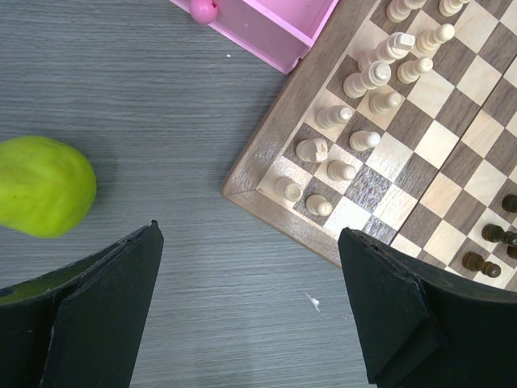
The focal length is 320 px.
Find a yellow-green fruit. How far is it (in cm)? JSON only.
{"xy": [47, 178], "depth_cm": 19.3}
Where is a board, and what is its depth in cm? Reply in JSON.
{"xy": [424, 193], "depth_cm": 26.0}
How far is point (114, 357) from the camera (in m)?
0.095
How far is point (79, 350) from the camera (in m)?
0.075
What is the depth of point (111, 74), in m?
0.245
